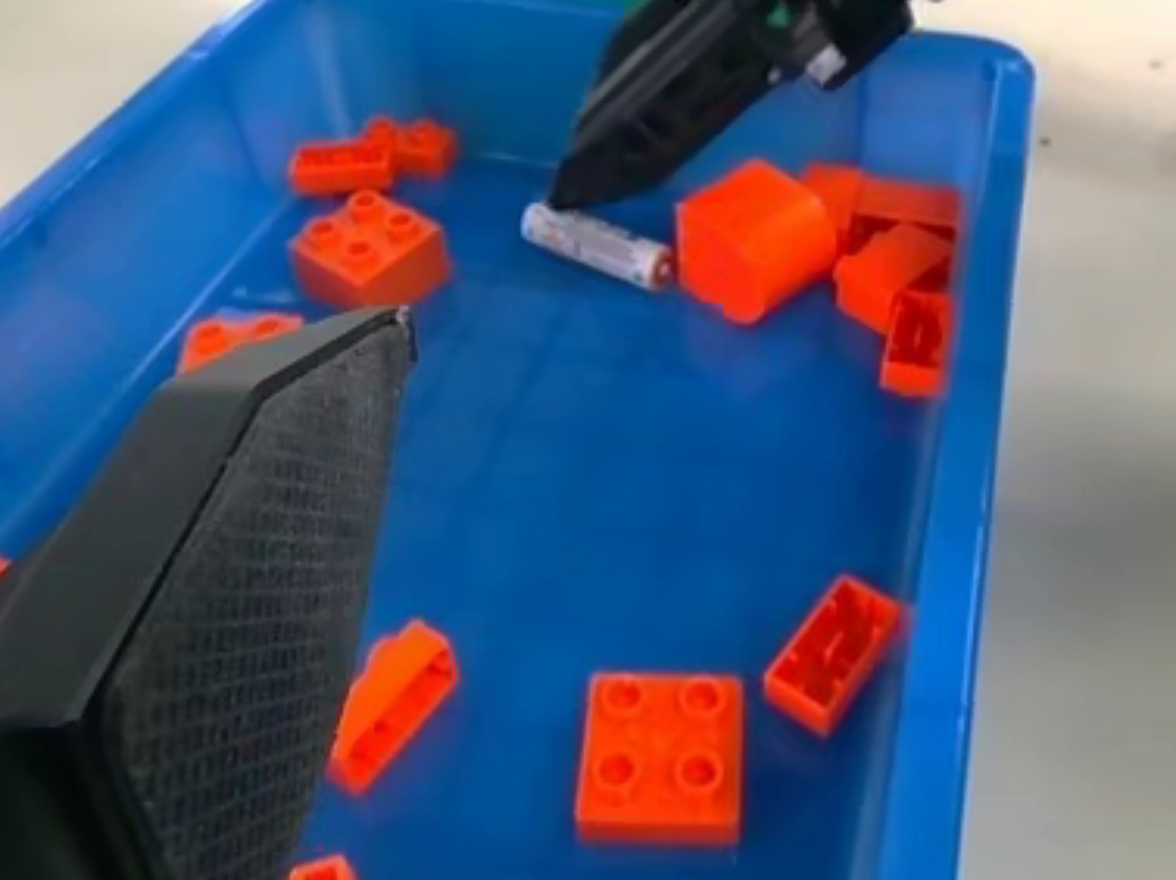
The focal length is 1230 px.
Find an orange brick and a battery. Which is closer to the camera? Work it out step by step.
Orange brick: pixel (665, 734), depth: about 22.5 cm
Battery: pixel (569, 235), depth: about 33.9 cm
Compare the depths: 22.5 < 33.9
Answer: orange brick
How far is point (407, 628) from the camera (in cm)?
23.7
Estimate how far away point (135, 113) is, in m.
0.308
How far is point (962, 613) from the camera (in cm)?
19.6
